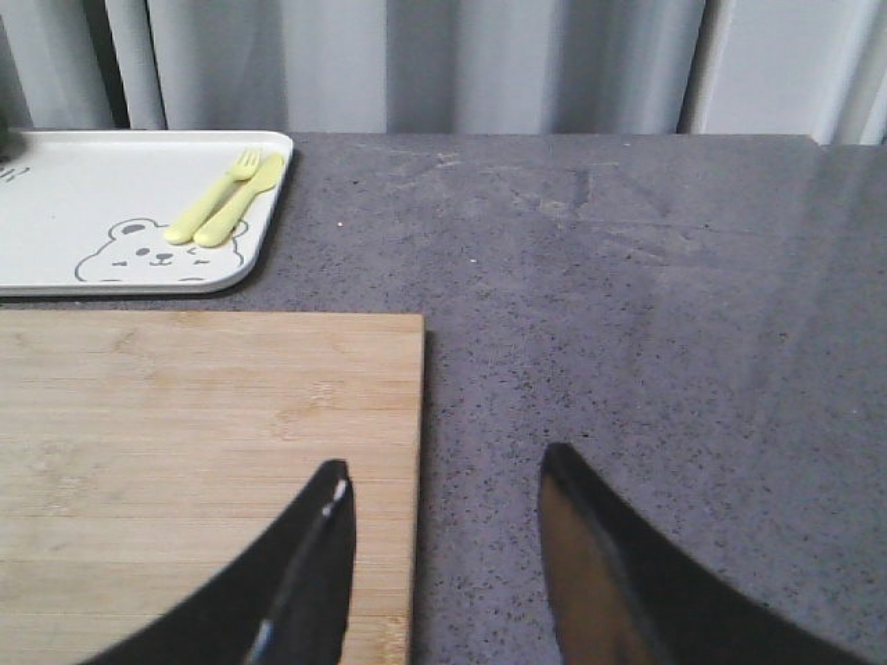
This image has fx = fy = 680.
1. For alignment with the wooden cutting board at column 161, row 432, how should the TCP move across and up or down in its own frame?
Left: 5.6 inches / down: 4.1 inches
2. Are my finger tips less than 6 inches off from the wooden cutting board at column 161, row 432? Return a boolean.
False
